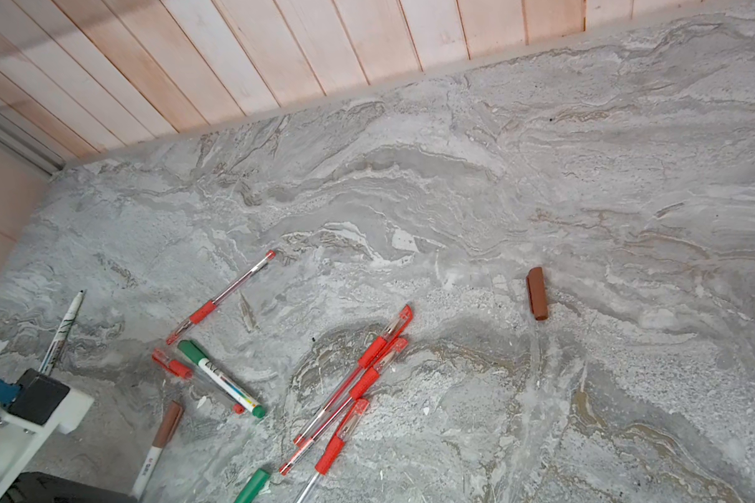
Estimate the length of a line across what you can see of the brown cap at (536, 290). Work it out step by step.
Actual span ≈ 4.2 cm
Edge pixels: (534, 268), (540, 320)
Span in pixels = √((540 - 534)² + (320 - 268)²) = 52 px
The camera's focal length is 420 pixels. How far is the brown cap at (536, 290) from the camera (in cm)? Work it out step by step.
Distance = focal length · actual span / span in pixels = 420 · 4.2 / 52 = 33.9 cm
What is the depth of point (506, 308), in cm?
35.6
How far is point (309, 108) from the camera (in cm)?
56.4
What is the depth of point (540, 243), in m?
0.371
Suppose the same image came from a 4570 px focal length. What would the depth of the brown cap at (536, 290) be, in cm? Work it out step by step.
Distance = focal length · actual span / span in pixels = 4570 · 4.2 / 52 = 369.1 cm
